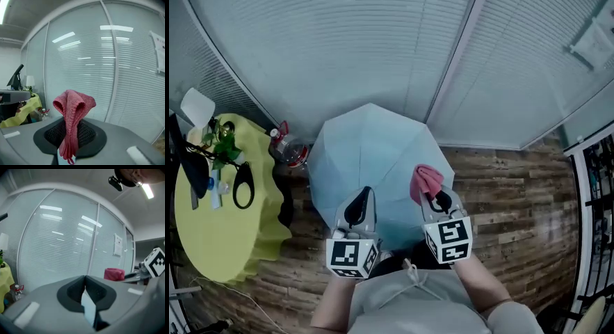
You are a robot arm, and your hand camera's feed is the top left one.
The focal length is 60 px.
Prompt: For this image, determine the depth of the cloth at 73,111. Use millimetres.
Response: approximately 69 mm

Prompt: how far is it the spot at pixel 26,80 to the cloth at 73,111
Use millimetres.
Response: approximately 1125 mm

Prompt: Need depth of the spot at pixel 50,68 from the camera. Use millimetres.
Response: approximately 881 mm

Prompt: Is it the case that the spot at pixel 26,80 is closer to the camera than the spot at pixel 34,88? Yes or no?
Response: yes

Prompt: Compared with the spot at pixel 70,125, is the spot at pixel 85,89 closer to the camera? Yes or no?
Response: no

